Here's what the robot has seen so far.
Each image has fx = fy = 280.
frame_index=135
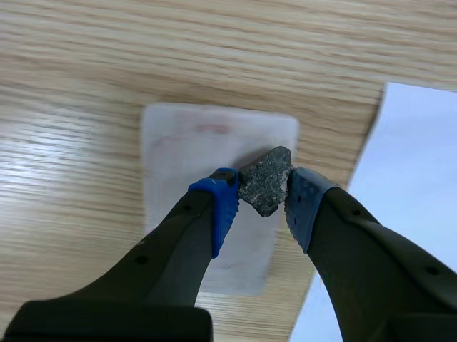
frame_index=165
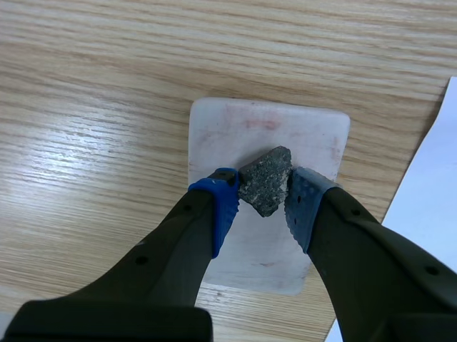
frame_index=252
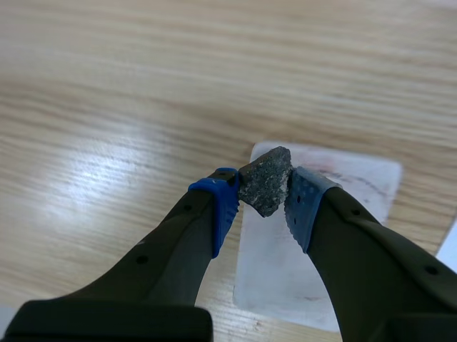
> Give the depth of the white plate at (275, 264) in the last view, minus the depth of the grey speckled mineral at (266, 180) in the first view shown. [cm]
2.1 cm.
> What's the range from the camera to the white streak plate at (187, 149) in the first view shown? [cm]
12.0 cm.
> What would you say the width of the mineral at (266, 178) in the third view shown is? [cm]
2.3 cm.
